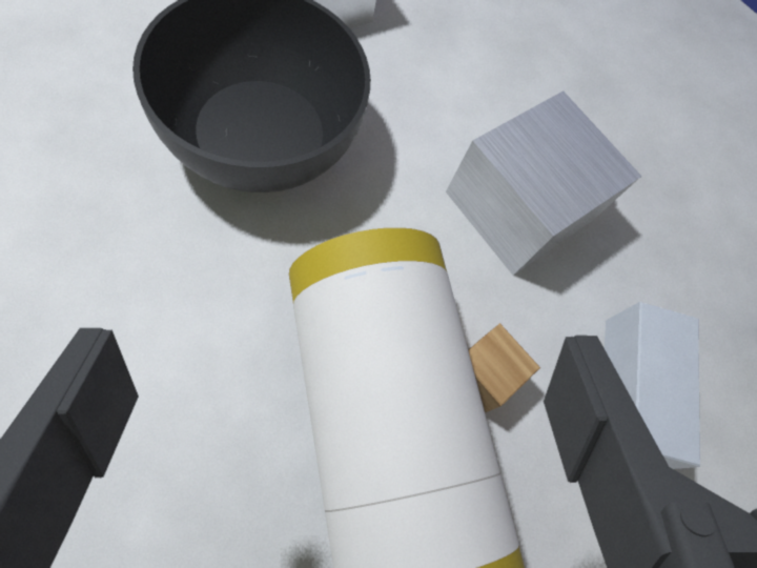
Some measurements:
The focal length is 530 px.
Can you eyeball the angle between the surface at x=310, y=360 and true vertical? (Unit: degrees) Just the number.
20
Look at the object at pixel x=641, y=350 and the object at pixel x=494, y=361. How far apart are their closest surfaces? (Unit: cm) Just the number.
4
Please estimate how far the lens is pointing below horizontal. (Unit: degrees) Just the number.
66
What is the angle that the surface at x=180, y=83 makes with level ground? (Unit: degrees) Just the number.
60
